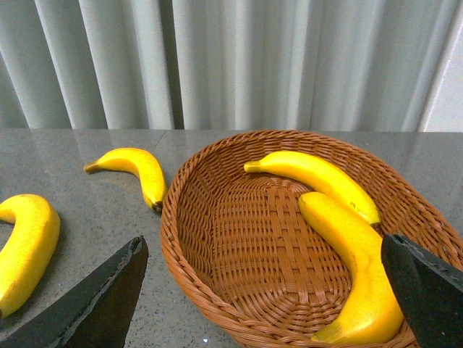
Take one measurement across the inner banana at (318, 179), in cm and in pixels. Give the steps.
Real size ≈ 15.8 cm
Endpoints: (265, 157), (375, 203)
Size in the image = √((375 - 265)² + (203 - 157)²) = 119 px
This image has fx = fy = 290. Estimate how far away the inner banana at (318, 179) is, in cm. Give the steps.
Depth = focal length · real size / size in the image = 290 · 15.8 / 119 = 38.5 cm
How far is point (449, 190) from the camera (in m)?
0.419
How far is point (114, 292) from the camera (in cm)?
7.7
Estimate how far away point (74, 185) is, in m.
0.433
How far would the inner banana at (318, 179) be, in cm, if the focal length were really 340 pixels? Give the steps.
Depth = focal length · real size / size in the image = 340 · 15.8 / 119 = 45.1 cm
